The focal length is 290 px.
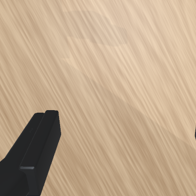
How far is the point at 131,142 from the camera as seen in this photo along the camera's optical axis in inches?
8.38

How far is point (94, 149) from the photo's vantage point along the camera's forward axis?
0.713 ft

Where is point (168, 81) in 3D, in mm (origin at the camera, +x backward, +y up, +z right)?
(-201, 12, 49)

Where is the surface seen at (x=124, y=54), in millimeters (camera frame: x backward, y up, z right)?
(-201, 30, 18)

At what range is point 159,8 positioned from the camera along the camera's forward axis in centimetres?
19.2

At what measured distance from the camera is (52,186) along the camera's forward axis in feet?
0.747

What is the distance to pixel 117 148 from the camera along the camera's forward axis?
0.706 ft

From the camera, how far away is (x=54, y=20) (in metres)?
0.203

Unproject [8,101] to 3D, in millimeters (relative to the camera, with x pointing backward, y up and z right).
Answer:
(-219, -3, -64)

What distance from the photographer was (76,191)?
226 mm

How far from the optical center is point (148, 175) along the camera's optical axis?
0.709ft

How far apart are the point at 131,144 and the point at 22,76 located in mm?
91

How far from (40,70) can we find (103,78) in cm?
4.5

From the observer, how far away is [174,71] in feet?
0.653

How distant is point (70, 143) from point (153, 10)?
110 millimetres
